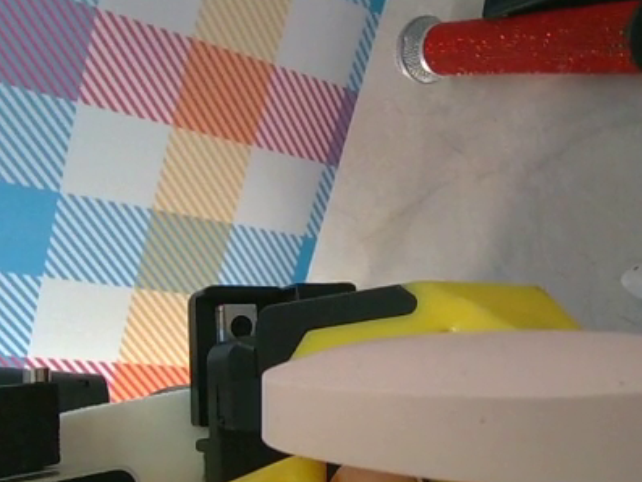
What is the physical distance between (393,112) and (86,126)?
0.954 ft

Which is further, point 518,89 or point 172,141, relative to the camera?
point 172,141

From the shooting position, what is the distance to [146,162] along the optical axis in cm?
64.9

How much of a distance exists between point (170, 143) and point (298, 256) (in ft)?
0.640

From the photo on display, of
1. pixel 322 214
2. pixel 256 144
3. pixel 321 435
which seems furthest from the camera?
pixel 322 214

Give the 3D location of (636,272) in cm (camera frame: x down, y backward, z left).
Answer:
(1.7, -32.5, -16.7)

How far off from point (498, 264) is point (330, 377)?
37.4 cm

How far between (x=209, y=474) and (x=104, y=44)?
0.541 m

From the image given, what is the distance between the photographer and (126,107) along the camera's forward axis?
2.058ft

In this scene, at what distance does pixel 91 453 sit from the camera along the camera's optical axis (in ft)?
0.452

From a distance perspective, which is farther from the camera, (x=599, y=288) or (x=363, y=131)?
(x=363, y=131)

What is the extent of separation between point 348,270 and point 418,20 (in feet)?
0.782

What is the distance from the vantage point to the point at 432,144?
1.700 feet

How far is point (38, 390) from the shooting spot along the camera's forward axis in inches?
5.00

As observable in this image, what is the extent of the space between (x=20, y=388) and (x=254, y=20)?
1.911 feet

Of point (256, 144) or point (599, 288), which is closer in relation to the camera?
point (599, 288)

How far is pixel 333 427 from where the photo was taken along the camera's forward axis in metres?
0.067

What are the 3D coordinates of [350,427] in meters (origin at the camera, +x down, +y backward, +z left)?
(0.019, -0.065, -0.003)

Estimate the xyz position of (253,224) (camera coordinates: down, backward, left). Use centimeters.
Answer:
(-1.9, -71.3, 7.4)

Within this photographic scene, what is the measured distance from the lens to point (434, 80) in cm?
49.9

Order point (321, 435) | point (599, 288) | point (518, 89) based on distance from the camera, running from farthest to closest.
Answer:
point (518, 89) > point (599, 288) > point (321, 435)

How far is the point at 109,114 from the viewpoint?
62.2 cm

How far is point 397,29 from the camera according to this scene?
1.970ft
